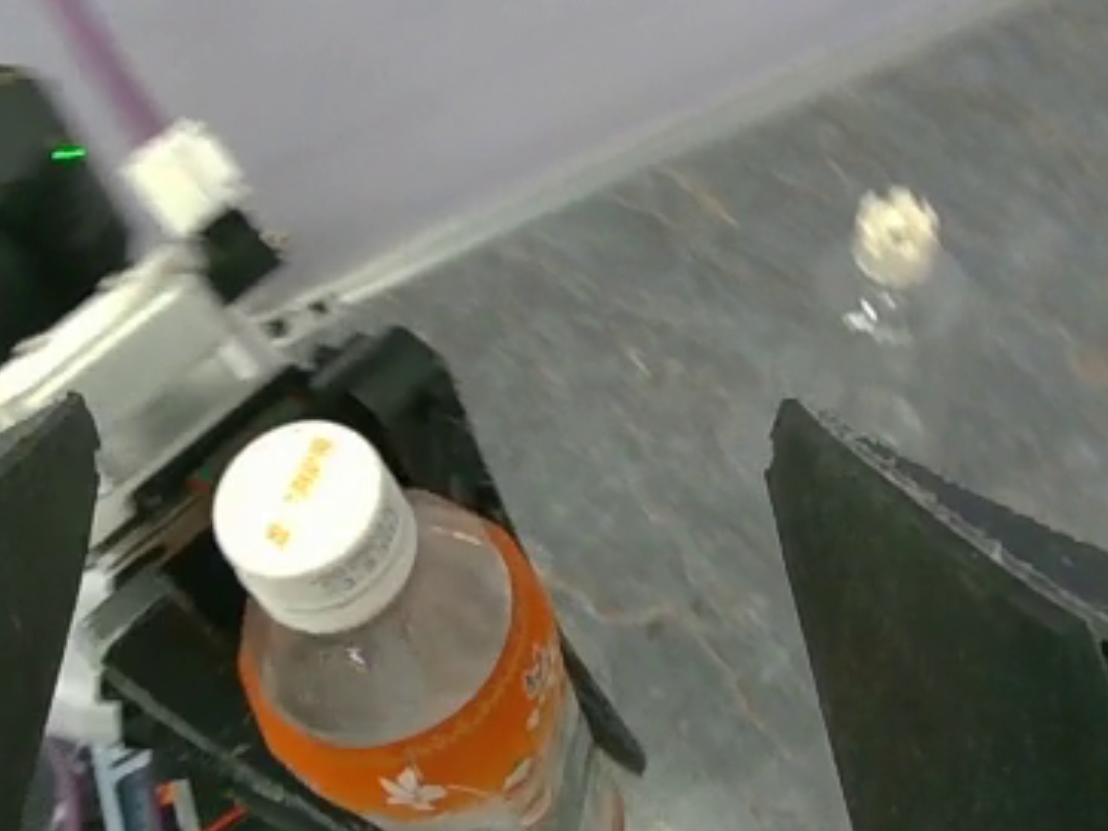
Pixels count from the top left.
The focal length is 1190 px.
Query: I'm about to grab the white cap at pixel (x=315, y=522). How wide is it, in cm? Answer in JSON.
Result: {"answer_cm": 2.8}
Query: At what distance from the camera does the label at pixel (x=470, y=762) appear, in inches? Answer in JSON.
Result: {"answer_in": 8.9}
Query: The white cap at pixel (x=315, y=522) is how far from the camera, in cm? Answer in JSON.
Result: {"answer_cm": 19.2}
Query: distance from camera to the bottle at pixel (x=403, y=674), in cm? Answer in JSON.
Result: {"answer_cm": 21.6}
